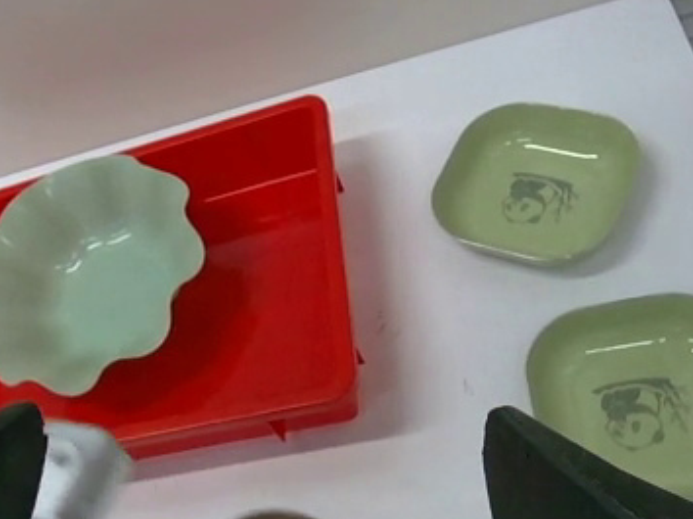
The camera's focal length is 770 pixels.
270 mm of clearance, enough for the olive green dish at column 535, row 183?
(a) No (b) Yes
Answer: b
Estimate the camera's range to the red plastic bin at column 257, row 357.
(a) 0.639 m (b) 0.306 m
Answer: a
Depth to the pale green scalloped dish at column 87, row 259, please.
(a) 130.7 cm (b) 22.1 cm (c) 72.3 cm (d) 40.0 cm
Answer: c
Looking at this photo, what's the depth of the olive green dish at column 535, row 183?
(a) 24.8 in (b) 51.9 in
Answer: a
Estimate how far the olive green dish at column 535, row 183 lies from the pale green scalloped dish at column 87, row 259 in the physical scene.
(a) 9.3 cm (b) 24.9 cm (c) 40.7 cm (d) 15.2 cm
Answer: c
